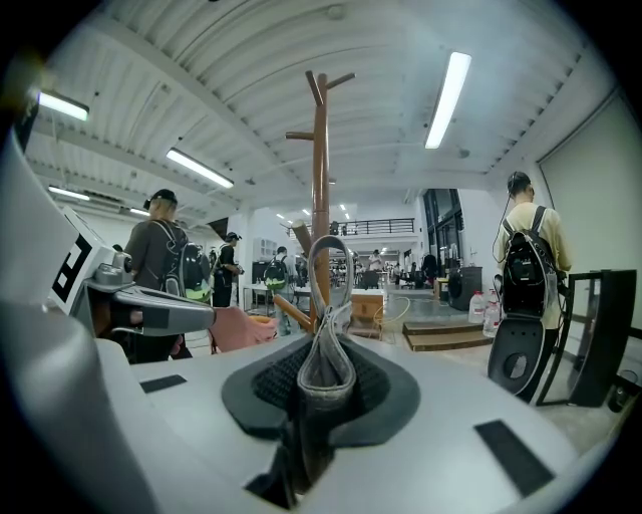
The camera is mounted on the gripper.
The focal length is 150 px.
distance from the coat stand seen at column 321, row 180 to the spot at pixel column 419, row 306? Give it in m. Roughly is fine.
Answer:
Looks like 4.45 meters.
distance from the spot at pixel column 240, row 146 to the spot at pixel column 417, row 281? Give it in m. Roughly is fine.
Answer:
Looks like 7.91 meters.
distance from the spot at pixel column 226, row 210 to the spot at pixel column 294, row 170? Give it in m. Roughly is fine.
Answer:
Looks like 2.83 meters.
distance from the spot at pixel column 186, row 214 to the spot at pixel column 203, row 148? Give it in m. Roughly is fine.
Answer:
Looks like 3.41 meters.
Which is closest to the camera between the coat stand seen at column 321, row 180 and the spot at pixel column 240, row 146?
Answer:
The closer one is the coat stand seen at column 321, row 180.
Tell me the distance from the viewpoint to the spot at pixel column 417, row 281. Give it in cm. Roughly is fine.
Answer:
Around 645 centimeters.
